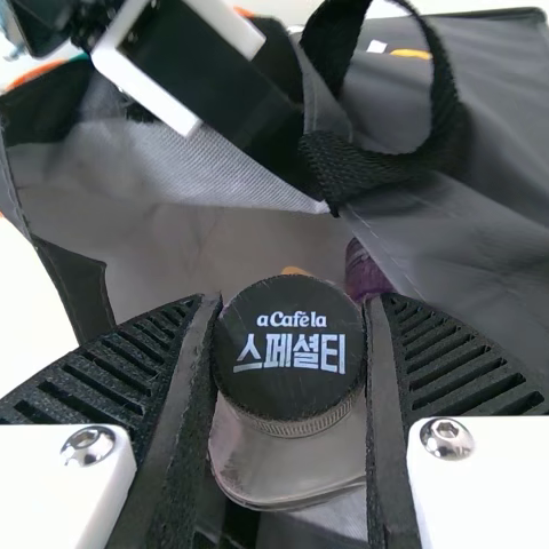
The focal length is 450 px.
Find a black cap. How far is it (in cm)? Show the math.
Pixel: (291, 336)
Edge pixels: (289, 276), (289, 435)
Apparent size = 435 − 276 = 159 px
Actual size ≈ 3.8 cm
Depth = focal length × actual size ÷ apparent size = 450 × 3.8 ÷ 159 = 10.8 cm
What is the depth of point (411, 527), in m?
0.056
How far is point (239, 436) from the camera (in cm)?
11.2
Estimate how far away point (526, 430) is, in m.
0.064
